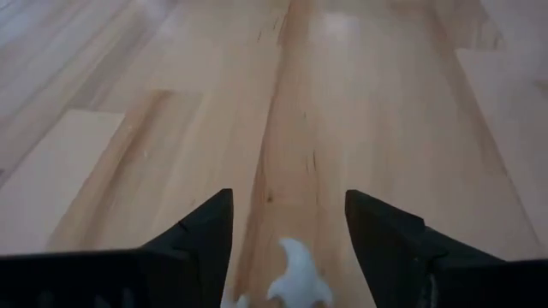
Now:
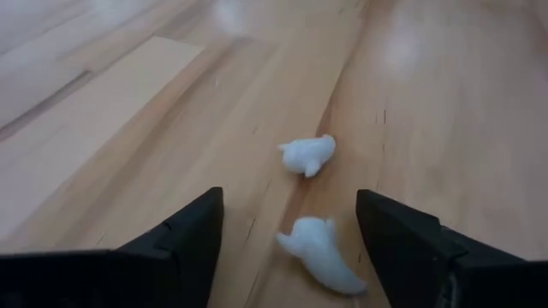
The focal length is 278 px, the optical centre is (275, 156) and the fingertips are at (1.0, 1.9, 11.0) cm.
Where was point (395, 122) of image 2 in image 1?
[324, 166]
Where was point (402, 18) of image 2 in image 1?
[321, 35]
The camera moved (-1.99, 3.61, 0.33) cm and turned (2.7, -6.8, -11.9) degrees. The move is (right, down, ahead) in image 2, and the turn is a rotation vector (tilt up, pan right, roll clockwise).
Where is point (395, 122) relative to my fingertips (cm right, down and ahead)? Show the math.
Match in image 1: (324, 166)
Lens distortion: small
Corrected for the turn = (324, 166) rotated by (-2.7, 6.8, 11.9) degrees = (354, 193)
Parallax in y = 193 − 122 = 71 px
Pixels from centre = 193 − 156 = 37 px
Depth = (focal length × move down − pixels from centre × move ahead) / parallax = (278 × 3.61 − 37 × 0.33) / 71 = (1003.58 − 12.21) / 71 = 991.37 / 71 = 14.0 cm
Right of the camera = (x − centre x) × depth / focal length = (395 − 275) × 14.0 / 278 = 6.0 cm
Down from the camera = (y − centre y) × depth / focal length = (122 − 156) × 14.0 / 278 = -1.7 cm
Offset = (right, down, depth) − fingertips = (6.0, -1.7, 14.0) − (1.0, 1.9, 11.0) = (5.0, -3.6, 3.0) cm
Between the fingers? no
